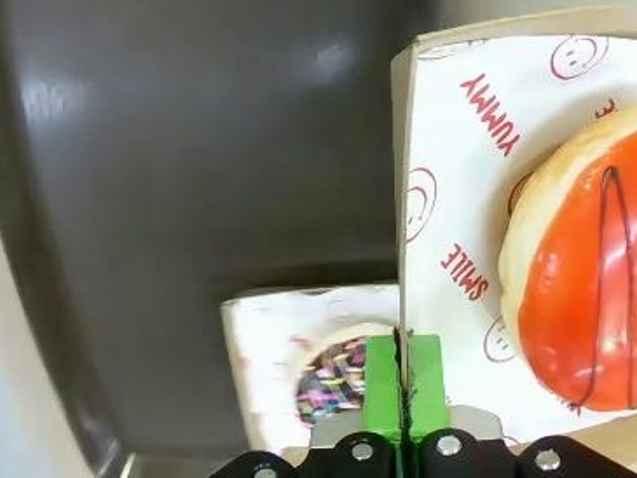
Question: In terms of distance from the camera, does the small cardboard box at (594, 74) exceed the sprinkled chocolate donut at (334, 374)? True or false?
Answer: false

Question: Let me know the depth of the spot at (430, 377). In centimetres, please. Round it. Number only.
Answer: 12

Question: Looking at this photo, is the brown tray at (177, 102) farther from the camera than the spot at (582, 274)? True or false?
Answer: true

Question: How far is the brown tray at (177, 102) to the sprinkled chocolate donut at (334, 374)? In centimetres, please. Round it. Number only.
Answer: 18

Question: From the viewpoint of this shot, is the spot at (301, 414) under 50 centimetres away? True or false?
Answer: true

